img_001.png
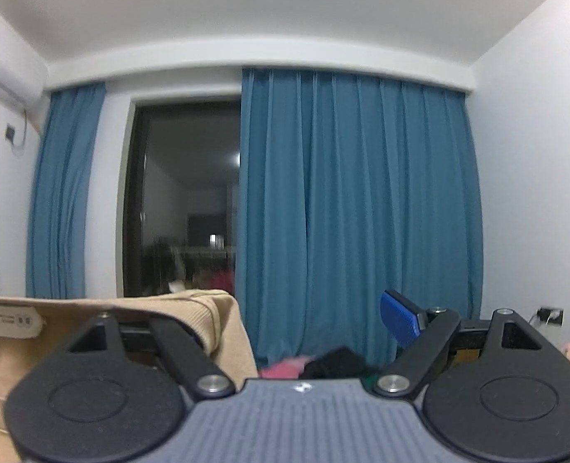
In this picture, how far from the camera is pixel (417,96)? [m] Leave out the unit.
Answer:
1.87
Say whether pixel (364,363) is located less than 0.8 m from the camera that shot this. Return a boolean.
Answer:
false
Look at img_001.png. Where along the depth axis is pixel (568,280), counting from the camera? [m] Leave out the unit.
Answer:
1.02
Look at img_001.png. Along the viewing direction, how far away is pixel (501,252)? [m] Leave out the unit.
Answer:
1.60
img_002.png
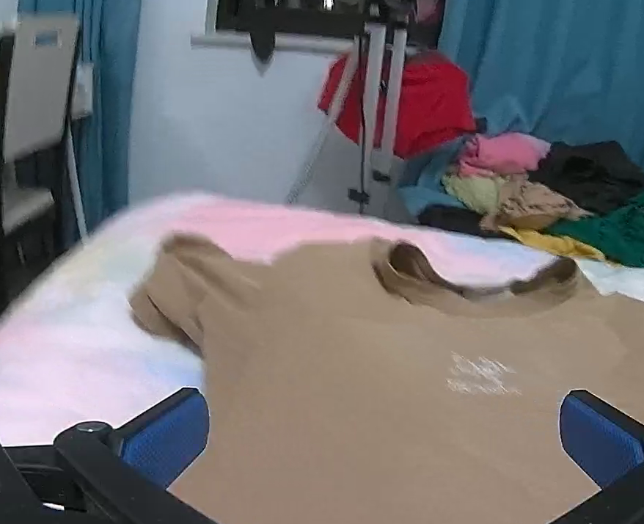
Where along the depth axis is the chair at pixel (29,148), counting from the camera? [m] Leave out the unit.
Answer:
1.31
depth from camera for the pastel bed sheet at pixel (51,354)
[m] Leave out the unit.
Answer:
0.44
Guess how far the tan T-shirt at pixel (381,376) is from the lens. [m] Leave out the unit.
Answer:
0.46
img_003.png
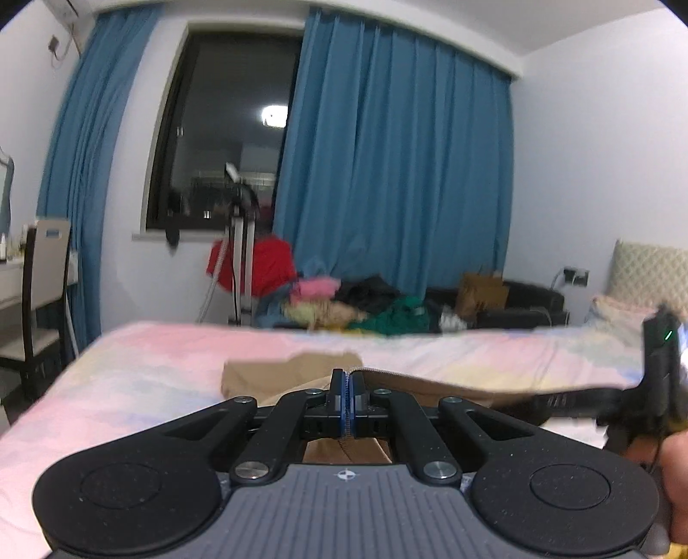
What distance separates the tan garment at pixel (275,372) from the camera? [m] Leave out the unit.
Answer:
0.53
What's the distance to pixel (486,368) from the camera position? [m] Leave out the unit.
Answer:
0.68
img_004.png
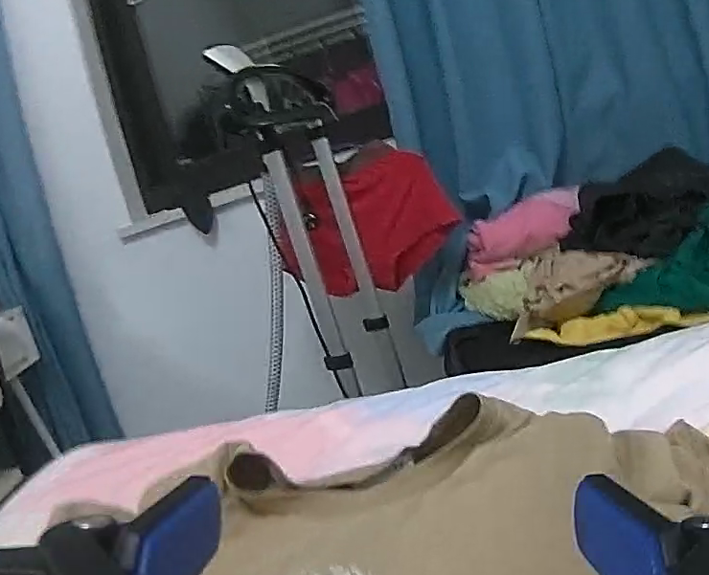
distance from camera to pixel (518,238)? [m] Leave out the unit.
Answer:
1.46
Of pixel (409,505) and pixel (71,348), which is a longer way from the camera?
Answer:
pixel (71,348)
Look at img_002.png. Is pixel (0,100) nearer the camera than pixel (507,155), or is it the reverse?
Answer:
pixel (0,100)
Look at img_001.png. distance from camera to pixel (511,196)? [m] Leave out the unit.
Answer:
1.49
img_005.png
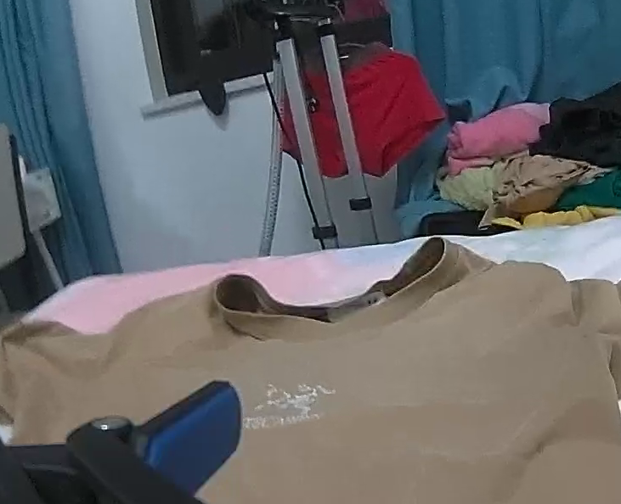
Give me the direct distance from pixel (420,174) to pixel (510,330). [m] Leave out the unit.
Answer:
1.13
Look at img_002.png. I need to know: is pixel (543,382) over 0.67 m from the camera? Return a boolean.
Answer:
false
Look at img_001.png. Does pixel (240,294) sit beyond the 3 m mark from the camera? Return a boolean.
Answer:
false
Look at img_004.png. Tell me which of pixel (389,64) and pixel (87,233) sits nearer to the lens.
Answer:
pixel (389,64)
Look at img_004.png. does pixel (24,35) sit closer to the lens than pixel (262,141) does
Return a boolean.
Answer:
false
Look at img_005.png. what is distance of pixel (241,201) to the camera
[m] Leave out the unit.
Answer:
1.95
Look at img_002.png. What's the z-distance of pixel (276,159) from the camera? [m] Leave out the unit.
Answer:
1.88
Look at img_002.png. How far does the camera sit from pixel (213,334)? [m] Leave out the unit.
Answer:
0.47
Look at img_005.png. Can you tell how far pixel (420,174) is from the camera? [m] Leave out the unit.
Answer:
1.54
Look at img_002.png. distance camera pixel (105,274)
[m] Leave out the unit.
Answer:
0.58
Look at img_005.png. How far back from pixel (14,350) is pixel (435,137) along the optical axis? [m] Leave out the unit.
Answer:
0.94
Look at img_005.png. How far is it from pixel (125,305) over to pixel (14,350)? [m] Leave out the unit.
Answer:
0.17
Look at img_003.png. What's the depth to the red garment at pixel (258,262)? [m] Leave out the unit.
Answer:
1.40
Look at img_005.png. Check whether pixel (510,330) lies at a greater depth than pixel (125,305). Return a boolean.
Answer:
false
